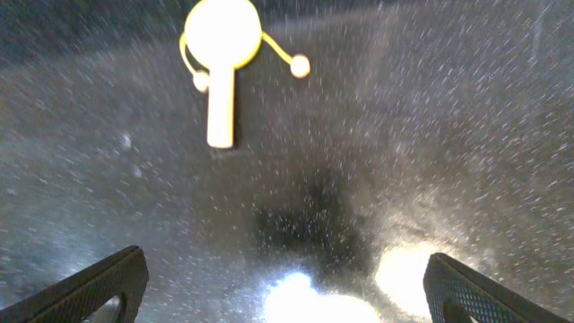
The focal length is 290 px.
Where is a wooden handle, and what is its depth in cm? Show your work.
Pixel: (221, 73)
Edge pixels: (219, 148), (222, 66)
Span in the image = √((222 - 219)² + (148 - 66)²) = 82 px
Real span ≈ 5.1 cm
Distance from the camera = focal length × real span / span in the image = 290 × 5.1 / 82 = 18.0 cm
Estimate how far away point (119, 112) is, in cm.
20.6
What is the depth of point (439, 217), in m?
0.175
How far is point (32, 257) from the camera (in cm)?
20.7
